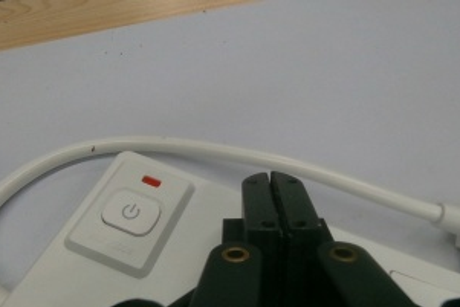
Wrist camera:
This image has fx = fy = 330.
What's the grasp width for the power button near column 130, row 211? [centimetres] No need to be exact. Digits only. 2
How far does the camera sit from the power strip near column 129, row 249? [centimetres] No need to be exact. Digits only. 10
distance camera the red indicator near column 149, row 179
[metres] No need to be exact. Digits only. 0.12
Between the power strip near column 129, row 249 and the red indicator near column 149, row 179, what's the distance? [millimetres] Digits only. 27
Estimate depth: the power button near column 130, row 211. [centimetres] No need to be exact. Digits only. 11
